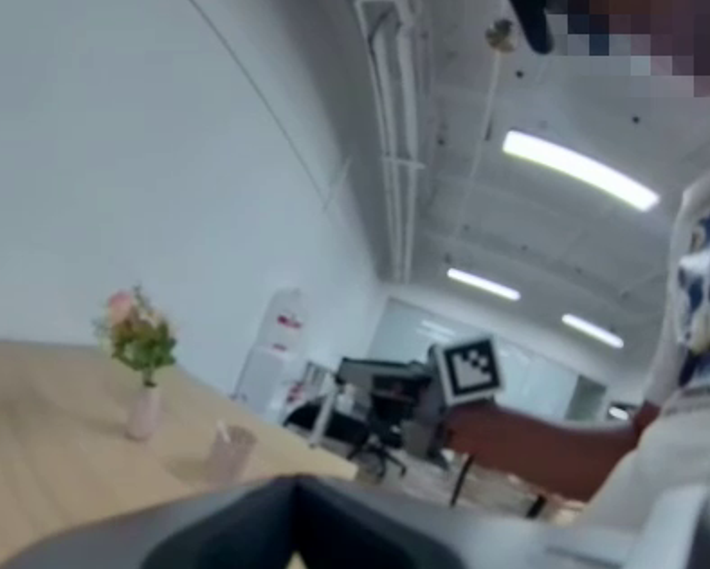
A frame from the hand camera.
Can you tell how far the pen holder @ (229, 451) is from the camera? 40.6 cm
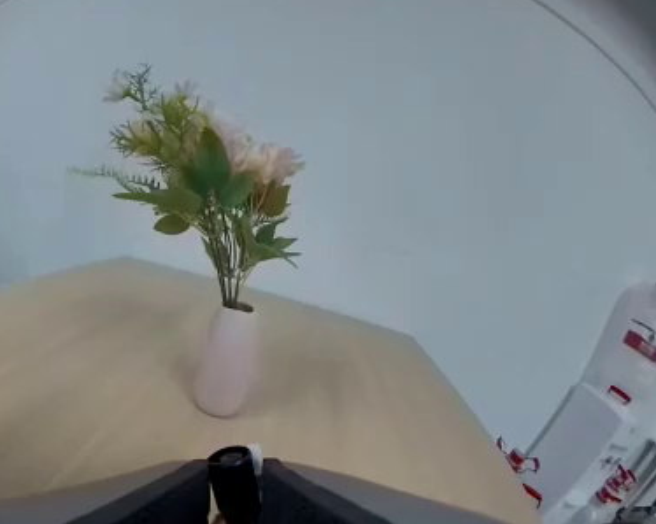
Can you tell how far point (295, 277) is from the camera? 83.0 cm
